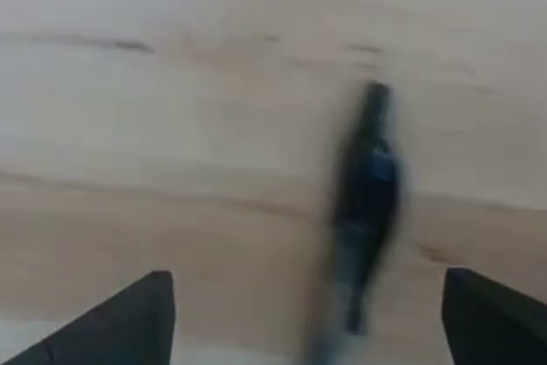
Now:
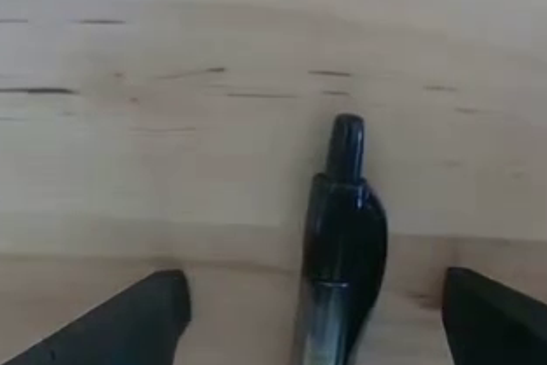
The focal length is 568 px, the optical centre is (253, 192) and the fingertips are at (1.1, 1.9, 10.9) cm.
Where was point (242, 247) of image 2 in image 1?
[277, 193]
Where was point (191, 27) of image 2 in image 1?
[251, 2]
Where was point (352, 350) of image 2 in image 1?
[367, 290]
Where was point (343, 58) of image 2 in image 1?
[376, 36]
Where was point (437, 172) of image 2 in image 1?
[452, 139]
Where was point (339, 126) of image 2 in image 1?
[369, 96]
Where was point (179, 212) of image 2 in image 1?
[226, 158]
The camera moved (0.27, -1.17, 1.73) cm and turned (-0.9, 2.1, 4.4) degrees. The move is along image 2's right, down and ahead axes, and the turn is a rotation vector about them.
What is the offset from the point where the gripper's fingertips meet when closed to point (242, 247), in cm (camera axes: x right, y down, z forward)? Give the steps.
Match in image 1: (277, 193)
Lens distortion: small
Corrected for the turn = (277, 193) rotated by (0.9, -2.1, -4.4) degrees = (256, 183)
Shift in y = 183 - 247 = -64 px
Pixels from centre = 183 - 192 = -9 px
Depth = (focal length * move down - pixels from centre * move ahead) / shift = (568 * (-1.17) - (-9) * 1.73) / (-64) = (-664.56 - (-15.57)) / (-64) = -648.99 / (-64) = 10.1 cm
Right of the camera = (x - centre x) * depth / focal length = (242 - 253) * 10.1 / 568 = -0.2 cm
Down from the camera = (y - centre y) * depth / focal length = (247 - 192) * 10.1 / 568 = 1.0 cm
From the fingertips = (right, down, depth) - fingertips = (-0.2, 1.0, 10.1) - (1.1, 1.9, 10.9) = (-1.3, -0.9, -0.8) cm
Between the fingers? maybe
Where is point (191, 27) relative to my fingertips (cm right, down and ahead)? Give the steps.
Match in image 1: (251, 2)
Lens distortion: small
Corrected for the turn = (251, 2) rotated by (0.9, -2.1, -4.4) degrees = (215, -7)
Shift in y = -7 - 27 = -34 px
Pixels from centre = -7 - 192 = -199 px
Depth = (focal length * move down - pixels from centre * move ahead) / shift = (568 * (-1.17) - (-199) * 1.73) / (-34) = (-664.56 - (-344.27)) / (-34) = -320.29 / (-34) = 9.4 cm
Right of the camera = (x - centre x) * depth / focal length = (191 - 253) * 9.4 / 568 = -1.0 cm
Down from the camera = (y - centre y) * depth / focal length = (27 - 192) * 9.4 / 568 = -2.7 cm
From the fingertips = (right, down, depth) - fingertips = (-1.0, -2.7, 9.4) - (1.1, 1.9, 10.9) = (-2.1, -4.6, -1.5) cm
Between the fingers? no
